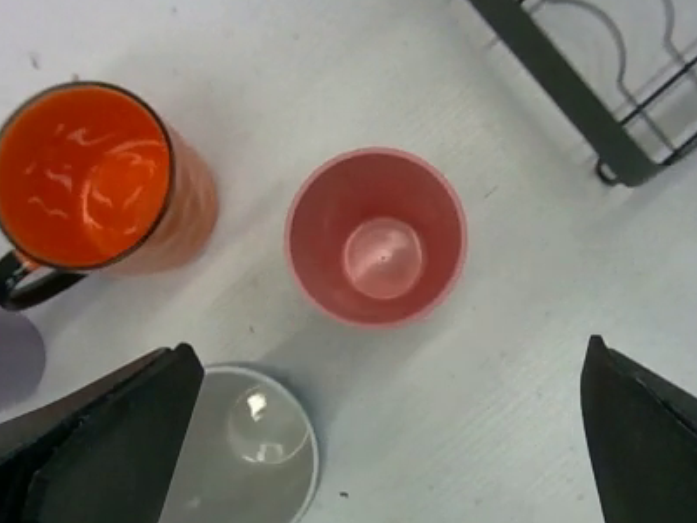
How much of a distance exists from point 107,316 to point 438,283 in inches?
8.10

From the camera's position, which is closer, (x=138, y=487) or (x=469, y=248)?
(x=138, y=487)

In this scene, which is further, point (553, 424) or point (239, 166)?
point (239, 166)

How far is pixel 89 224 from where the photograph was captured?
0.398 m

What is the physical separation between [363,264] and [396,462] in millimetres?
115

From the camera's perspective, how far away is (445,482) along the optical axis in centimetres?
38.1

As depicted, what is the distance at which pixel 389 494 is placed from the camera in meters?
0.384

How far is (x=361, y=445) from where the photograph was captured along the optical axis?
0.387 metres

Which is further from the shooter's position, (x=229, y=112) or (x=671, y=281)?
(x=229, y=112)

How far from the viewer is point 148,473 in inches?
5.15

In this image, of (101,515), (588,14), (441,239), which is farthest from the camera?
(588,14)

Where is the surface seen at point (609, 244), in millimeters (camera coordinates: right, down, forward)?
(152, -10, 383)

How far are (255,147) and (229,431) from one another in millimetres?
165

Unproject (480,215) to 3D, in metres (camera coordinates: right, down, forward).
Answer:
(0.077, -0.027, 0.390)

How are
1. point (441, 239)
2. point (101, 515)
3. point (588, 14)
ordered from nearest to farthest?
1. point (101, 515)
2. point (441, 239)
3. point (588, 14)

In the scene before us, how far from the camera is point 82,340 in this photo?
0.406m

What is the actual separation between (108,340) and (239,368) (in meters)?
0.145

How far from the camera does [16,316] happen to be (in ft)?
1.306

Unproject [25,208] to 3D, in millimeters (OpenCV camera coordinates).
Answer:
(-156, -26, 346)

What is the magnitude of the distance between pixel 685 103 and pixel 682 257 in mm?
88

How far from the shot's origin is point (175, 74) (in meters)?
0.413

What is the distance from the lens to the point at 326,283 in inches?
13.49

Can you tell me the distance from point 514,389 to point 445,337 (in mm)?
50
